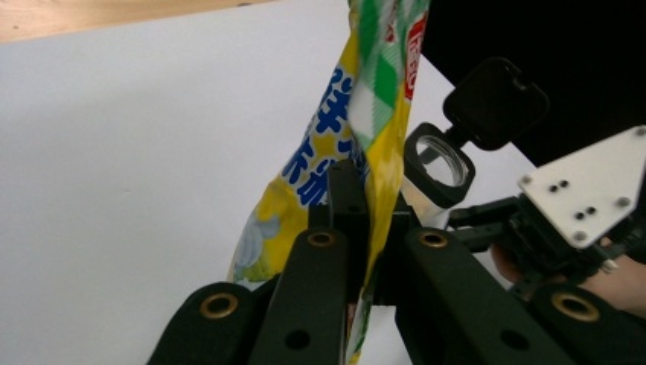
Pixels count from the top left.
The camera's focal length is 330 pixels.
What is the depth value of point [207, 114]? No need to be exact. Approx. 32 cm
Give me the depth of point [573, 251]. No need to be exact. Approx. 22 cm
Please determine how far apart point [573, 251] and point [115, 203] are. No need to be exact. Approx. 33 cm
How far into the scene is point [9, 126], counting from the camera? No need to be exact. Approx. 24 cm
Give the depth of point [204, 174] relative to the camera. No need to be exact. Approx. 29 cm
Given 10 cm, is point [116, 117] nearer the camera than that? No
